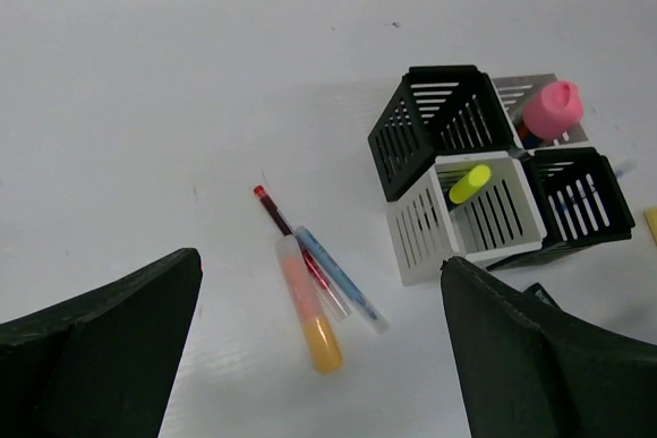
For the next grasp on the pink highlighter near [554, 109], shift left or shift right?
Looks like right.
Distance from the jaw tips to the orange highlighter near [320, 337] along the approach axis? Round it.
About 7 cm.
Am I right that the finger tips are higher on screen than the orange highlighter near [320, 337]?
Yes.
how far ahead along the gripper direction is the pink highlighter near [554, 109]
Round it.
22 cm forward.
